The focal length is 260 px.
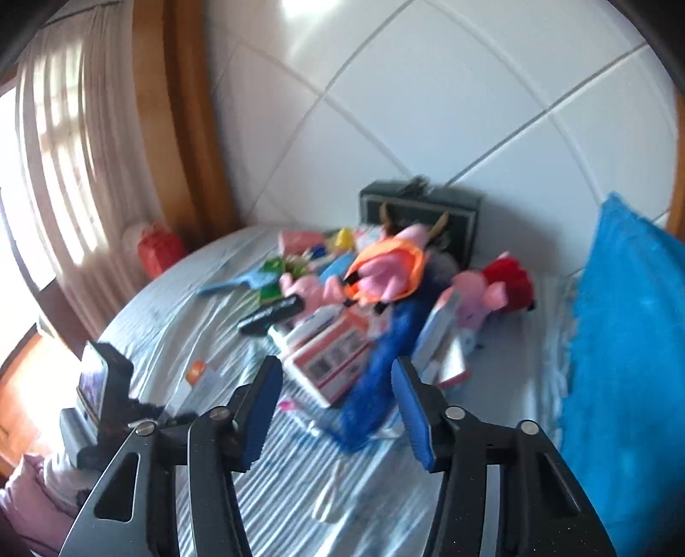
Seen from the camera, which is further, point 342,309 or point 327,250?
point 327,250

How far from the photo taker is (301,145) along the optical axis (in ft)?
2.339

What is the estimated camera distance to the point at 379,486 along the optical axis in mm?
262

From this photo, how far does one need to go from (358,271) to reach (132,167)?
1.671m

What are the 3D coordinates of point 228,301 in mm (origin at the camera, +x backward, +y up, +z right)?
(-583, -20, -255)

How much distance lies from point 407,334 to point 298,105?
70.2cm

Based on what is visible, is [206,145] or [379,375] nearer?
[379,375]

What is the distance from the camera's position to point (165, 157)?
0.773 metres

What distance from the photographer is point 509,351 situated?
388 millimetres

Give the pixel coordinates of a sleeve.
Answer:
[30,493]

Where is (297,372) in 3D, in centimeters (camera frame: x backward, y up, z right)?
(-34.1, -10.7, -5.4)

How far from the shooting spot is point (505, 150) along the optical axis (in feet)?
1.543

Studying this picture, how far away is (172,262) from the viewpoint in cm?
86.0

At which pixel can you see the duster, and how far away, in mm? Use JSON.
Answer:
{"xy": [377, 386], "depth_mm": 318}

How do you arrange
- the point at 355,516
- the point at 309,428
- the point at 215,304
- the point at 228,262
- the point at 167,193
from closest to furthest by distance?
the point at 355,516 → the point at 309,428 → the point at 215,304 → the point at 228,262 → the point at 167,193

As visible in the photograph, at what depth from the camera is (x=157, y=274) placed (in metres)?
0.864

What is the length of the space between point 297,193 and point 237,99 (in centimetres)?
42.6

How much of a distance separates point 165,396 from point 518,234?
2.919 feet

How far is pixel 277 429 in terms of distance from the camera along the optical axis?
34.1 centimetres
